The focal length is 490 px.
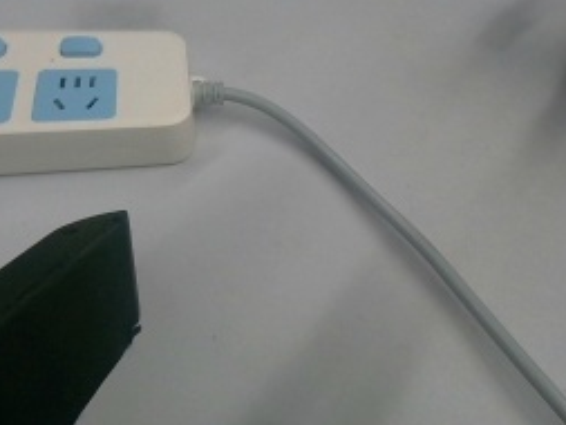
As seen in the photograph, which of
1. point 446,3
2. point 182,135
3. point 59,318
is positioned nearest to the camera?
point 59,318

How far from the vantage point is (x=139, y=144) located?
230mm

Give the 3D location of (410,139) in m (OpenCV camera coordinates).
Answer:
(0.074, -0.042, 0.275)

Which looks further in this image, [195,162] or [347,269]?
[195,162]

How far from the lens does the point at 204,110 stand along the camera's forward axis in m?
0.272

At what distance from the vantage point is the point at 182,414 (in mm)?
184

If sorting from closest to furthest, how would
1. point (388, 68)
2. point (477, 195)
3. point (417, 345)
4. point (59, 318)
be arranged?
1. point (59, 318)
2. point (417, 345)
3. point (477, 195)
4. point (388, 68)

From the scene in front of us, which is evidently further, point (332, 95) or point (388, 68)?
point (388, 68)

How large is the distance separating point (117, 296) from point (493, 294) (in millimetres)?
189

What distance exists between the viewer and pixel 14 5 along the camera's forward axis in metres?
0.306

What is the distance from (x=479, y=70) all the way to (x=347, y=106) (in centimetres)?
10.7

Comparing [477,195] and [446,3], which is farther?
[446,3]

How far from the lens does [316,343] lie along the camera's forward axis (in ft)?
0.667

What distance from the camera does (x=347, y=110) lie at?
28.4cm

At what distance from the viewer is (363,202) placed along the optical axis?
246 millimetres

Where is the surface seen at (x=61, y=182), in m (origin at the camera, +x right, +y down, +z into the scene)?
(-0.103, -0.014, 0.237)

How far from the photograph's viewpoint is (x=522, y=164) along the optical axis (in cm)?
27.3

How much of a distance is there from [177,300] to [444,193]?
0.478ft

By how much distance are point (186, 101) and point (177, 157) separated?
0.028m

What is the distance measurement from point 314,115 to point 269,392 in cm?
15.5

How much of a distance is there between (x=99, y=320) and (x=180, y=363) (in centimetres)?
12.1

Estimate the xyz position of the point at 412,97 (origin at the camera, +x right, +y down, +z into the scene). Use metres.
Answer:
(0.082, -0.072, 0.297)

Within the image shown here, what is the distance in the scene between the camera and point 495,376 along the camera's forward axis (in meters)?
0.201
